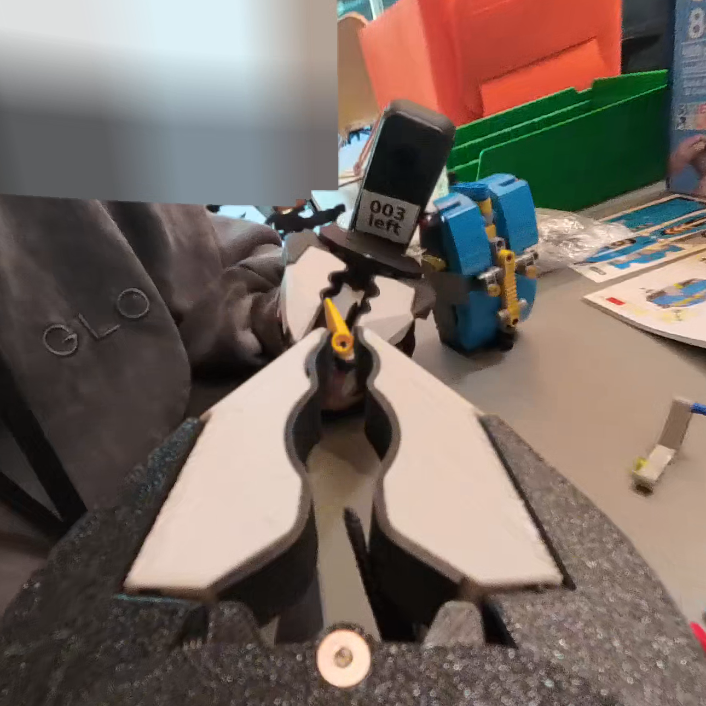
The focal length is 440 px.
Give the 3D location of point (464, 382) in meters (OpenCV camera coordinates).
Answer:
(0.081, 0.022, 0.320)

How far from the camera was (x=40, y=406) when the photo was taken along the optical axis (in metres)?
0.246

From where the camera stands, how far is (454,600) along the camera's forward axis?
0.205 feet

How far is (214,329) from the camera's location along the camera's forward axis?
36.7cm

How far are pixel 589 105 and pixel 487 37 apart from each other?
0.186 metres

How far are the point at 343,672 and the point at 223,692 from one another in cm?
1.4

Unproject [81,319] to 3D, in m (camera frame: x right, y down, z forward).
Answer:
(-0.172, -0.020, 0.280)

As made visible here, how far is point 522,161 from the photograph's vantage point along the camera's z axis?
1.610 feet

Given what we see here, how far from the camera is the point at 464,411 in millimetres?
96

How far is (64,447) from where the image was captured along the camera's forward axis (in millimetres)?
249

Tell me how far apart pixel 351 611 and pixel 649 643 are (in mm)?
170

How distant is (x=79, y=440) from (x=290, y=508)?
24.0cm

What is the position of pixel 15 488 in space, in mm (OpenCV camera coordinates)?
(-170, 69, 217)

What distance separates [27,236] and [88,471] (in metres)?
0.143

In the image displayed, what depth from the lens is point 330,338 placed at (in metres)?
0.126

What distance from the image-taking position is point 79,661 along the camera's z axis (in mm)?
52

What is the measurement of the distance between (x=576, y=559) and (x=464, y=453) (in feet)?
0.084

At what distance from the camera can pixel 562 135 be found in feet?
1.592
